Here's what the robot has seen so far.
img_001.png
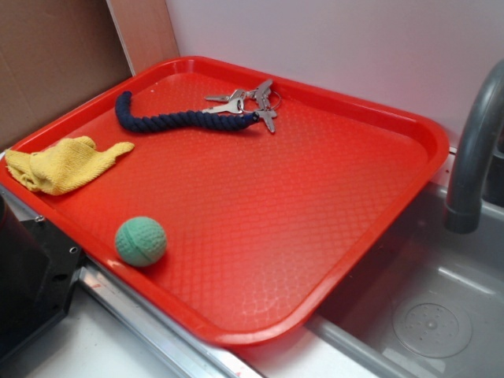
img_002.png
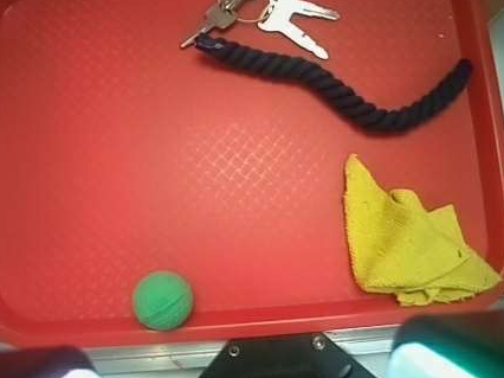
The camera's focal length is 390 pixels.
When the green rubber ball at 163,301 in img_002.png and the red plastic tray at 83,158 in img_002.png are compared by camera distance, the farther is the red plastic tray.
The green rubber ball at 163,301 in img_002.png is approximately 4 cm in width.
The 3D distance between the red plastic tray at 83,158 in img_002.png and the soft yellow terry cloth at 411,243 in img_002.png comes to 25 cm.
